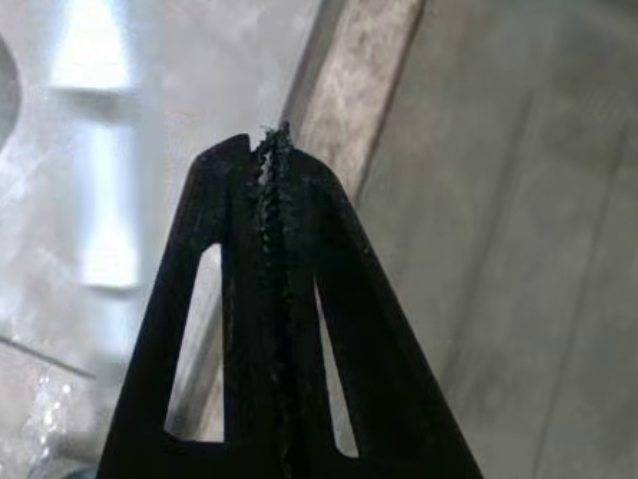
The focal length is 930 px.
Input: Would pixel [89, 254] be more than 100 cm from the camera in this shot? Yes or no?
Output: No
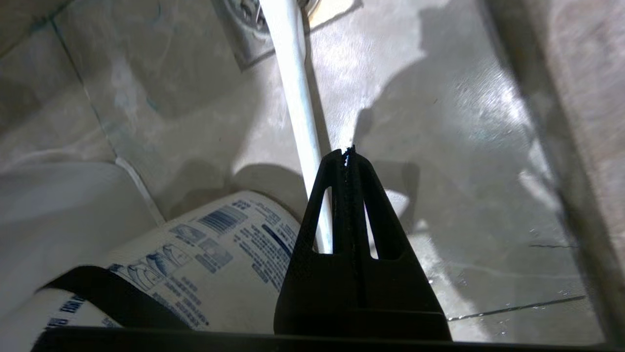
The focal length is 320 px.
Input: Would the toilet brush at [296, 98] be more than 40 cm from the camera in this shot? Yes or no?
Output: No
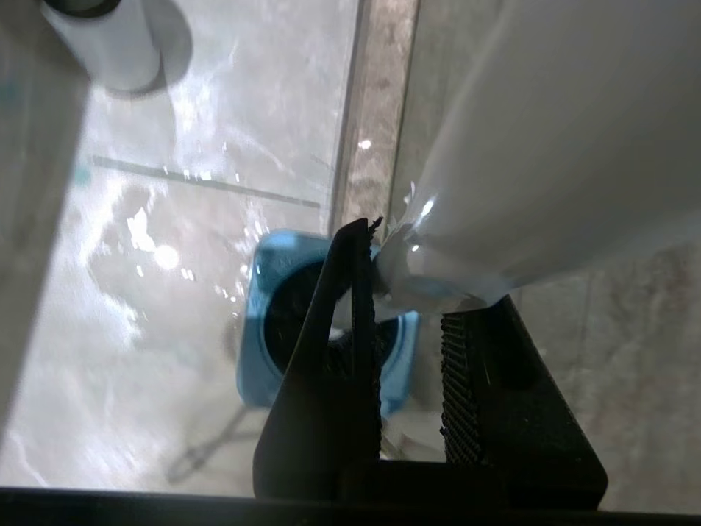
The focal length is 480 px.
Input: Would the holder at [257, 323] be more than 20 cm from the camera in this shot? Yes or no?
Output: Yes
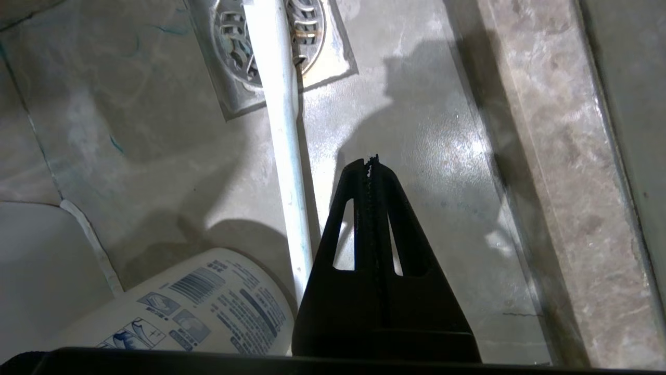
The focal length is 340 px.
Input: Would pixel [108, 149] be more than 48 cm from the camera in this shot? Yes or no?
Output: No
